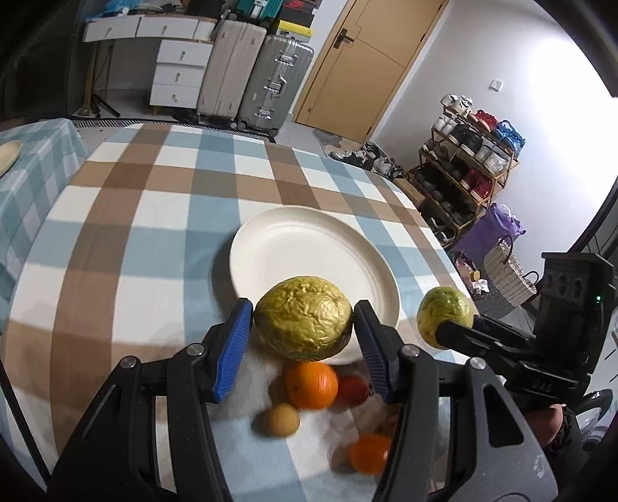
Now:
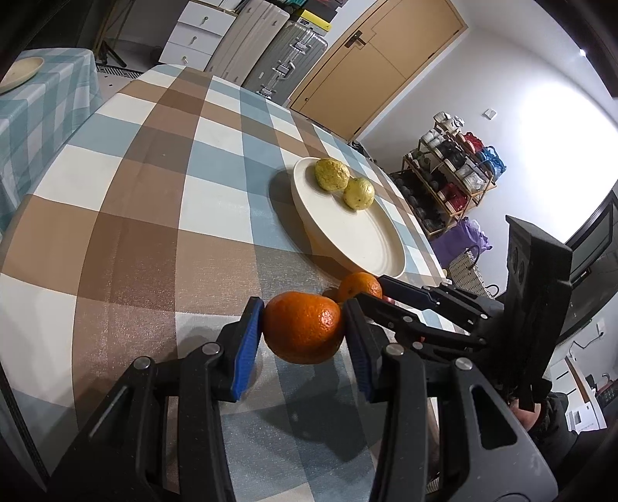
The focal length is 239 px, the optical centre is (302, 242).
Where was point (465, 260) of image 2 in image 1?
[499, 253]
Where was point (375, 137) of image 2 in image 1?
[388, 134]
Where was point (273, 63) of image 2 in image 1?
[264, 82]
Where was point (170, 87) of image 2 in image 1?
[119, 160]
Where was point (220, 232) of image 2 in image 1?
[151, 338]
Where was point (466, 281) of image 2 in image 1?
[502, 277]
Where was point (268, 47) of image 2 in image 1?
[254, 67]
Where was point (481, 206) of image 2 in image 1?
[507, 187]
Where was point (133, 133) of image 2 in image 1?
[76, 236]
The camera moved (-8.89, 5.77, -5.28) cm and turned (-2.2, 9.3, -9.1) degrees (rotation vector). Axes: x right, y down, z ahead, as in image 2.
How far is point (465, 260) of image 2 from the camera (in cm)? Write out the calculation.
In image 1: (499, 253)
Lens distortion: too large to triangulate
Estimated depth: about 104.9 cm
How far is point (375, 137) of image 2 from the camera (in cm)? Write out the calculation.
In image 1: (388, 134)
Lens distortion: too large to triangulate
Estimated depth: about 242.0 cm
